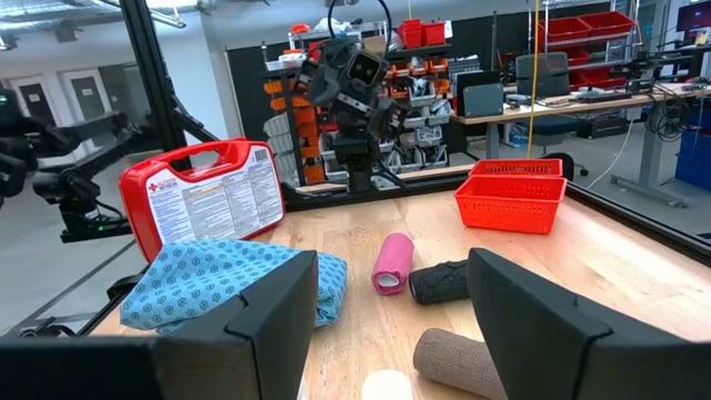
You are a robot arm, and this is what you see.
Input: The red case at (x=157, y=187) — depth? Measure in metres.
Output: Approx. 0.507 metres
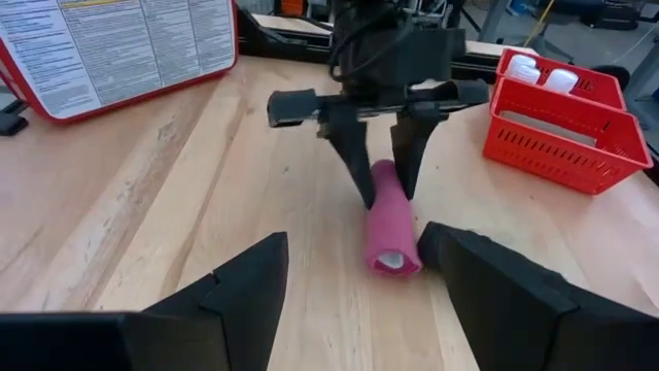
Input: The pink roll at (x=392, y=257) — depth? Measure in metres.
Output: Approx. 0.253 metres
